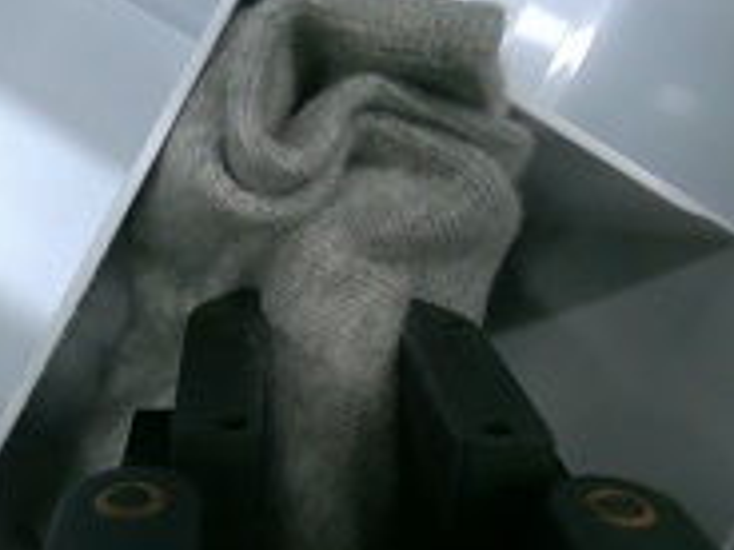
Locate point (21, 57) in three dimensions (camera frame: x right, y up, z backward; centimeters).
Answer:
(-5.3, 3.3, -12.9)

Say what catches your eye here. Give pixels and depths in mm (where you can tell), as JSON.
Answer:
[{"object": "white dividers", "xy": [109, 284]}, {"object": "rolled grey sock", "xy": [349, 185], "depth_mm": 95}]

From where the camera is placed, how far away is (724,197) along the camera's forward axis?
0.106 m

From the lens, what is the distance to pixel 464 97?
0.095 meters

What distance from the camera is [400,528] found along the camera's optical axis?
0.292 feet

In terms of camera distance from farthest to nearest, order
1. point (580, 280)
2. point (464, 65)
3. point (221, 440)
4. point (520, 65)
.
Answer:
point (520, 65) > point (580, 280) > point (464, 65) > point (221, 440)

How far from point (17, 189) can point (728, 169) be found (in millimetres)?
98

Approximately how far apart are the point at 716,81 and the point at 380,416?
0.065m

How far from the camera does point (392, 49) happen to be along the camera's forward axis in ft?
0.303

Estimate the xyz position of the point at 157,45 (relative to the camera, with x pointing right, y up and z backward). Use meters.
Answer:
(-0.033, 0.035, -0.134)

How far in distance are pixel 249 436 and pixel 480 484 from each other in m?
0.020

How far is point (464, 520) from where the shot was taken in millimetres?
75

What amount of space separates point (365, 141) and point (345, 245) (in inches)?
0.45

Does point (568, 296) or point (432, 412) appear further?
point (568, 296)

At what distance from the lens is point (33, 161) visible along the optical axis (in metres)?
0.131

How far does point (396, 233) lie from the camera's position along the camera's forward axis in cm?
9.4

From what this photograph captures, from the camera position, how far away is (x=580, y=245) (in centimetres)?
12.8

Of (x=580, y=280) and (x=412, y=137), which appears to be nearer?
(x=412, y=137)
